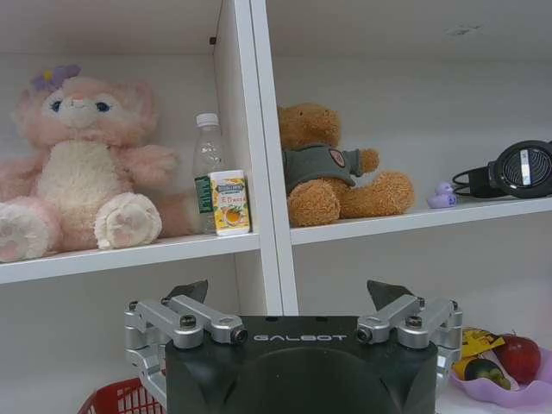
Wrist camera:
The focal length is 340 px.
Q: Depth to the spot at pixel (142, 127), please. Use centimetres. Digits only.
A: 50.5
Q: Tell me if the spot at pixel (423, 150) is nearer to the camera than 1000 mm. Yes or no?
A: Yes
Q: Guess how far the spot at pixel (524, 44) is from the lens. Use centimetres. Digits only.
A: 71.0
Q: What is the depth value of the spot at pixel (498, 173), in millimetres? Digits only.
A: 585
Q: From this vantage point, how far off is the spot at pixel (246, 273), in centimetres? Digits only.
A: 50.6
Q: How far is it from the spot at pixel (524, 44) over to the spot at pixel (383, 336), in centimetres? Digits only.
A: 87.1
